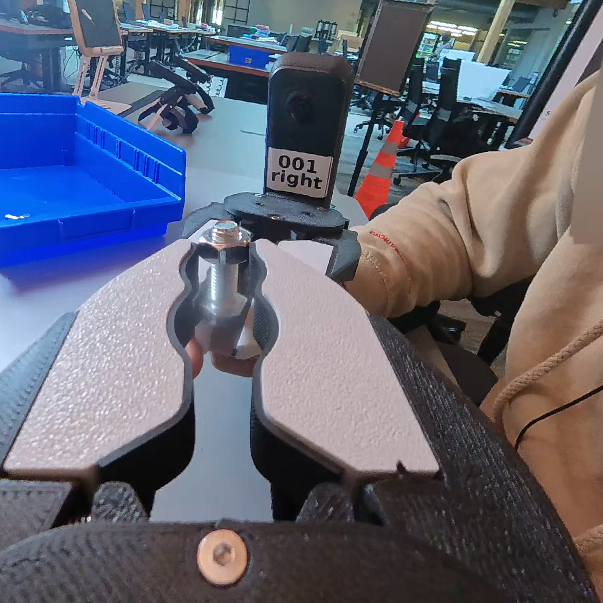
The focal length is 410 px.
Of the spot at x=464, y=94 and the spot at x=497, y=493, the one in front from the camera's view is the spot at x=497, y=493.
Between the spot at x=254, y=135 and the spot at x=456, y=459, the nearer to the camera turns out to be the spot at x=456, y=459.
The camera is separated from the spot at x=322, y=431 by 7.3 centimetres.
